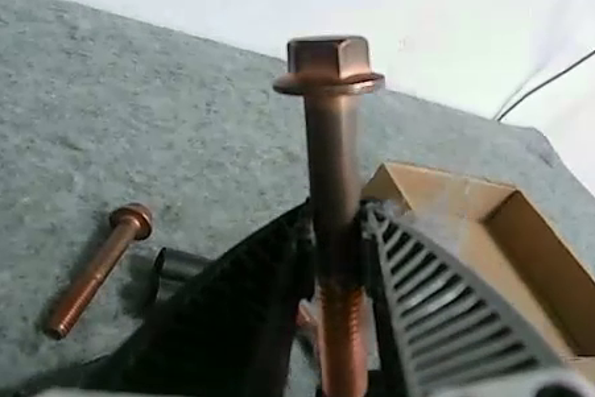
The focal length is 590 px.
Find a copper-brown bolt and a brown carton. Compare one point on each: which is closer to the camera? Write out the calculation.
Copper-brown bolt: pixel (132, 222), depth ≈ 27.6 cm
Brown carton: pixel (507, 242), depth ≈ 47.4 cm
Comparison: 27.6 < 47.4
Closer to the camera: copper-brown bolt
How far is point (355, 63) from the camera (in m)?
0.106
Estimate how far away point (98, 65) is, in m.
0.385
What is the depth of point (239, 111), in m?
0.431
